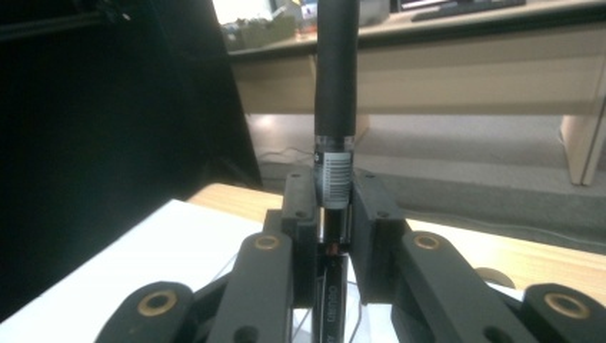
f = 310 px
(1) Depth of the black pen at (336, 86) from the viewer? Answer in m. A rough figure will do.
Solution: Around 0.09 meters.
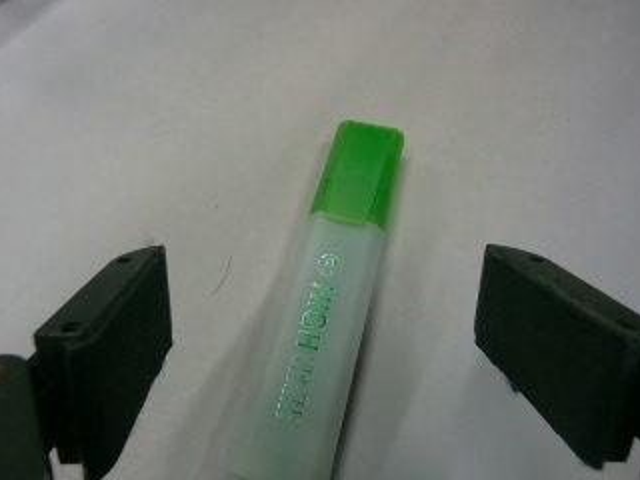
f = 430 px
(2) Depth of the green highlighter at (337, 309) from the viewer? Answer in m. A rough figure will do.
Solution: Around 0.12 meters.
